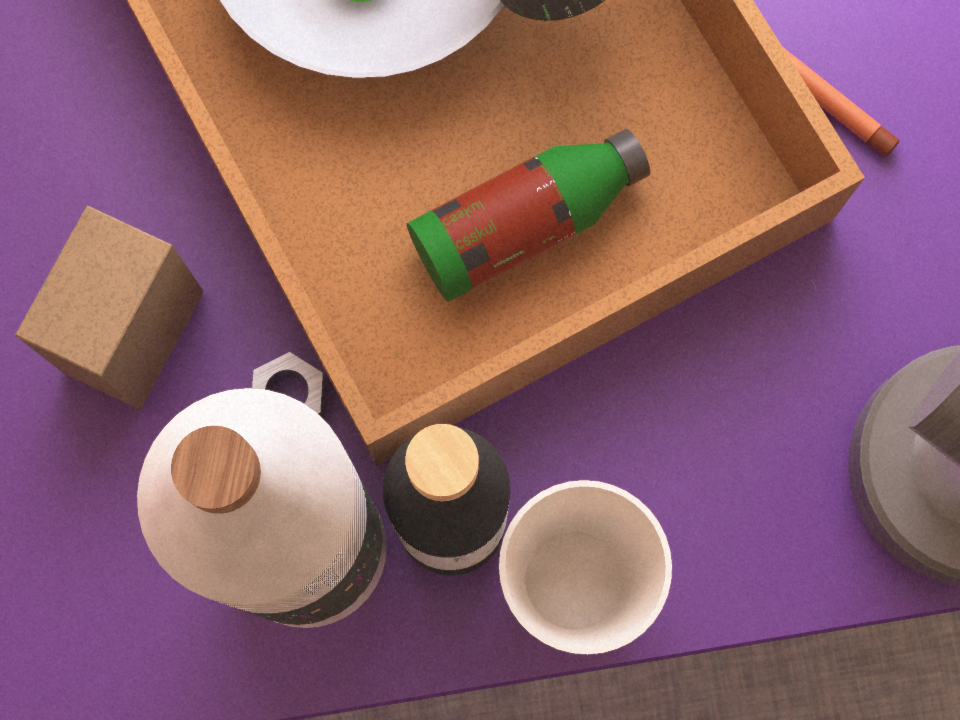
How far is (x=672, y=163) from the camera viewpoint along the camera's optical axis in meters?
0.90

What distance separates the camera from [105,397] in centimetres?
87.2

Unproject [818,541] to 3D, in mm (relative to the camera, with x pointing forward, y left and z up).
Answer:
(856, -188, -101)

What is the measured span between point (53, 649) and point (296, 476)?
1.046 feet

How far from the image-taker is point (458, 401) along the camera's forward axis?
810 millimetres

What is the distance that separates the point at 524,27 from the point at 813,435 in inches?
11.56

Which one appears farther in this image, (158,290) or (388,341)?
(388,341)

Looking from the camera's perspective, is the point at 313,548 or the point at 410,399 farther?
the point at 410,399

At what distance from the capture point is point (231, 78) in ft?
2.99

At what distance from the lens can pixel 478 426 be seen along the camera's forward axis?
0.87m

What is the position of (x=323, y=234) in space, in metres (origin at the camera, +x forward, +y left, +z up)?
(0.890, 0.090, 0.072)

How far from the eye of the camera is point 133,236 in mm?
794

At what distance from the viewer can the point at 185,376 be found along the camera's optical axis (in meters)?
0.88

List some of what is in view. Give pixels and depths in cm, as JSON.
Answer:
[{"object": "box", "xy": [112, 307], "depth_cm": 78.6}]

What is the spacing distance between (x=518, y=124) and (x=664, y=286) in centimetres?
15.5

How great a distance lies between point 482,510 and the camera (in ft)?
2.28

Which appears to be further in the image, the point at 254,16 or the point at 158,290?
the point at 254,16

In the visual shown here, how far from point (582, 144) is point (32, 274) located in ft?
1.07
